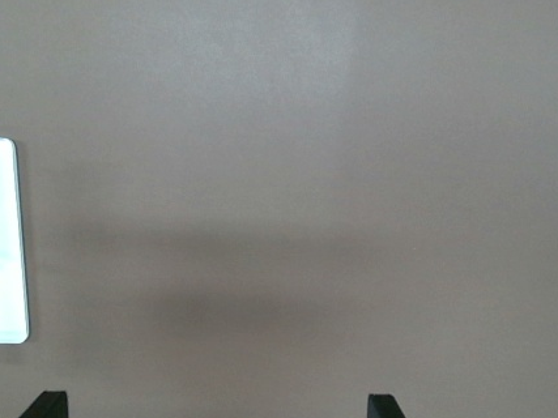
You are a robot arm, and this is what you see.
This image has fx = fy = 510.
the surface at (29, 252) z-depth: 56.7 cm
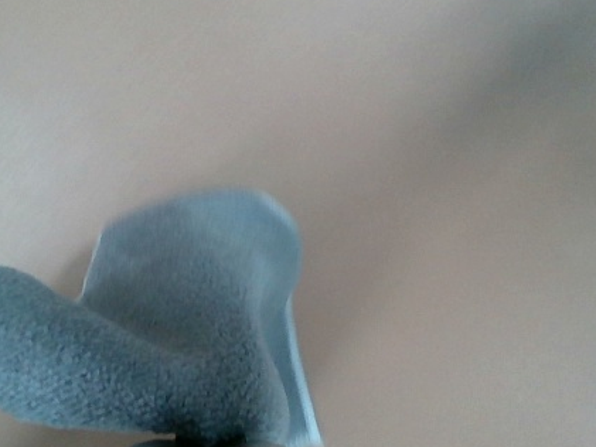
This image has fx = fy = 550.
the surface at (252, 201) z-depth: 32.4 cm
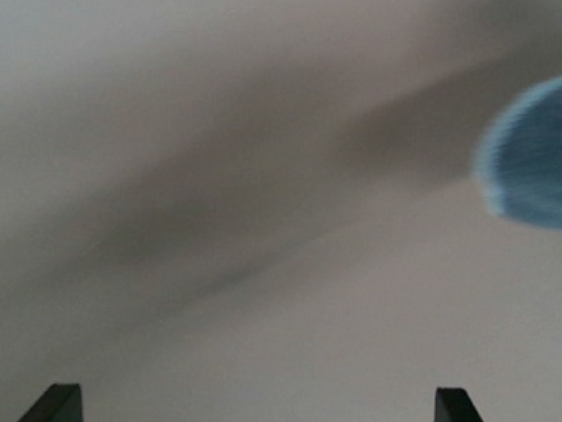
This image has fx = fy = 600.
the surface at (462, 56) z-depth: 33.8 cm
